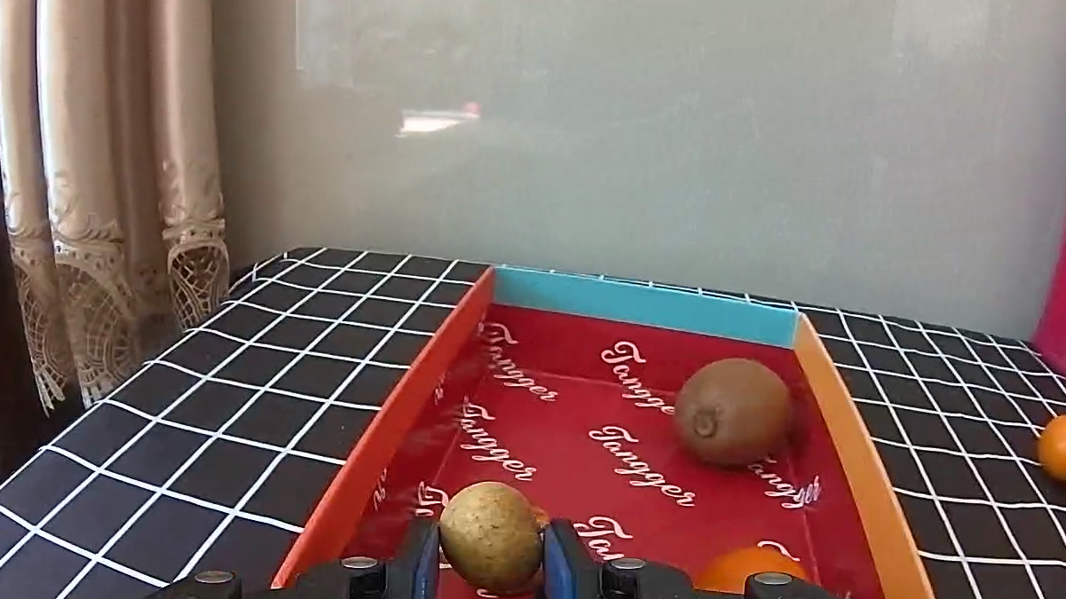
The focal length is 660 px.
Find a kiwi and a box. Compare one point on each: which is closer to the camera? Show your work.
Kiwi: pixel (732, 412), depth ≈ 26.3 cm
Box: pixel (870, 462), depth ≈ 19.7 cm
Compare the depths: 19.7 < 26.3
Closer to the camera: box
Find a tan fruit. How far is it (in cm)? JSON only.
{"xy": [490, 537], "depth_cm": 12.9}
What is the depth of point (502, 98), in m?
0.505
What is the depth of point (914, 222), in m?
0.465
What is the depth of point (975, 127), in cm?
41.6
